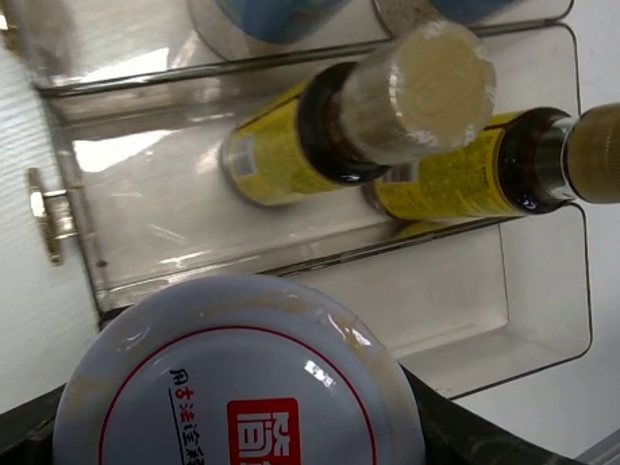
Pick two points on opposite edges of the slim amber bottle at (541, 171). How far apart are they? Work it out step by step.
Actual span ≈ 3.5 cm
Edges: (535, 110), (546, 212)
Span in pixels = sqrt((546 - 535)^2 + (212 - 110)^2) = 103 px
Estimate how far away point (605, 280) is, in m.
0.335
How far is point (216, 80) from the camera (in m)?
0.239
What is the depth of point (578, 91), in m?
0.303
